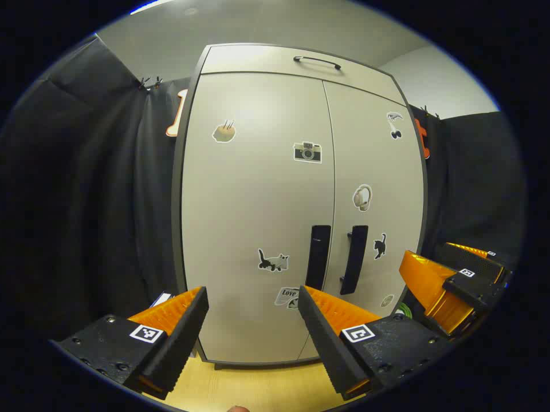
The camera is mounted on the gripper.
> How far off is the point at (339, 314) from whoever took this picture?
Its depth is about 92 millimetres.
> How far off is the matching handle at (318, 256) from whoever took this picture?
Its depth is about 256 millimetres.
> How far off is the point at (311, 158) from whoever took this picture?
Its depth is about 286 millimetres.
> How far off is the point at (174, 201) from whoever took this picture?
Its depth is about 253 millimetres.
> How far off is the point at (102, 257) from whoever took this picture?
Its depth is about 393 millimetres.
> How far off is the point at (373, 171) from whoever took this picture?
Its depth is about 303 millimetres.
